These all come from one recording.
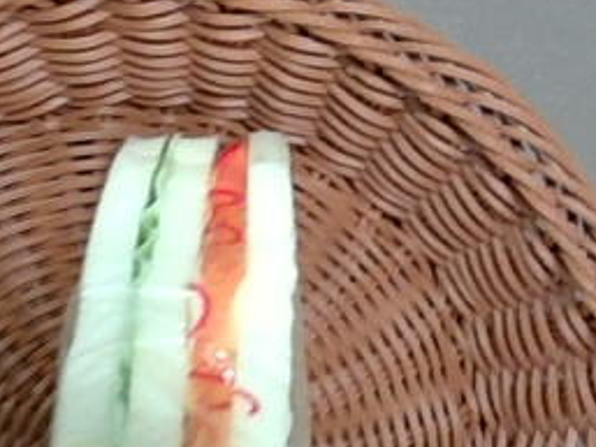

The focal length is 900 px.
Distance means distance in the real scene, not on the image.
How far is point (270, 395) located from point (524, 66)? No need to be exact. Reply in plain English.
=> Straight-line distance, point (270, 395) to point (524, 66): 16 centimetres.
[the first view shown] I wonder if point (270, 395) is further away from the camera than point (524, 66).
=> no
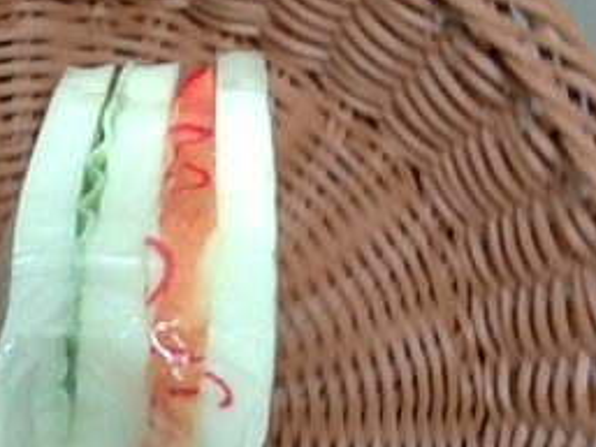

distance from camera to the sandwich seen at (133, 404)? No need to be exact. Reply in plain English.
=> The distance from the camera to the sandwich seen at (133, 404) is 14 centimetres.
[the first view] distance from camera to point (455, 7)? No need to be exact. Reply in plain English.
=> The range from the camera to point (455, 7) is 29 centimetres.
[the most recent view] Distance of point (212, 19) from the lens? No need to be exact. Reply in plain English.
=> The depth of point (212, 19) is 23 centimetres.
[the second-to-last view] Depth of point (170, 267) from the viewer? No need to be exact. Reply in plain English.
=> The depth of point (170, 267) is 20 centimetres.
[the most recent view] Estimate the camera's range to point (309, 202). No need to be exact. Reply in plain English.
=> Point (309, 202) appears at a camera distance of 23 centimetres.
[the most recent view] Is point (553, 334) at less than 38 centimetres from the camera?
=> yes
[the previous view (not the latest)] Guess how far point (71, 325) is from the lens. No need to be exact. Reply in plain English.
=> The distance from the camera to point (71, 325) comes out to 20 centimetres.
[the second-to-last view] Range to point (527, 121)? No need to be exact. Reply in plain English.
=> The camera depth at point (527, 121) is 24 centimetres.
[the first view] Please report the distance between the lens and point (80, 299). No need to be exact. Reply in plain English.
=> Point (80, 299) sits 20 centimetres from the camera.
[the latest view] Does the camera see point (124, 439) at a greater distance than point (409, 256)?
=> no
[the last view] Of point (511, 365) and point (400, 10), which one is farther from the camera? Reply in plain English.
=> Between point (400, 10) and point (511, 365), the greater distance from the camera belongs to point (511, 365).
